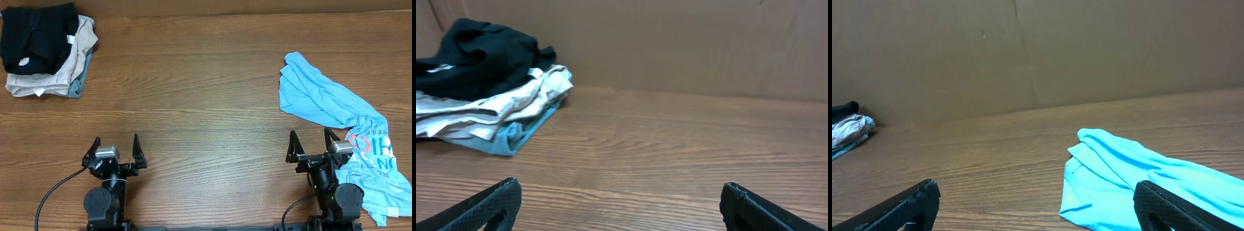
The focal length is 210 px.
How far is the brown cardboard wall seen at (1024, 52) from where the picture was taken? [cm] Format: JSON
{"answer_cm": 57.5}
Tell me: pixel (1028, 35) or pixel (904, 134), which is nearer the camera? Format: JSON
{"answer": "pixel (1028, 35)"}
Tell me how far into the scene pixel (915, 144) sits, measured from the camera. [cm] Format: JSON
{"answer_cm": 58.8}
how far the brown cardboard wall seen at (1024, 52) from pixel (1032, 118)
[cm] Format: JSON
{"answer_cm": 18.6}
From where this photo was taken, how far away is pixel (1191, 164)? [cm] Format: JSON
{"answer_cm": 31.9}
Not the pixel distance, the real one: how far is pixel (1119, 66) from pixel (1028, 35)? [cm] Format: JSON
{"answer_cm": 26.1}
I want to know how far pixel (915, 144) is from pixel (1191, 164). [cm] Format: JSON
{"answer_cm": 63.8}
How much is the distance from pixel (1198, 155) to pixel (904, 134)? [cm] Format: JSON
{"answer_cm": 77.0}
